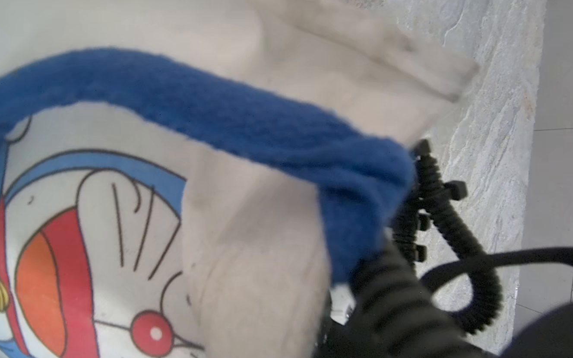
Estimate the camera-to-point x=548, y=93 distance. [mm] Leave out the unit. 651
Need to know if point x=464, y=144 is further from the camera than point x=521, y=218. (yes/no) no
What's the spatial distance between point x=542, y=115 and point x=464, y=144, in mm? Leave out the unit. 281
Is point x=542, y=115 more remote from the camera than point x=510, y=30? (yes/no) yes
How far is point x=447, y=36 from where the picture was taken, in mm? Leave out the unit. 461
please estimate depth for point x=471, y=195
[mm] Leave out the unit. 533
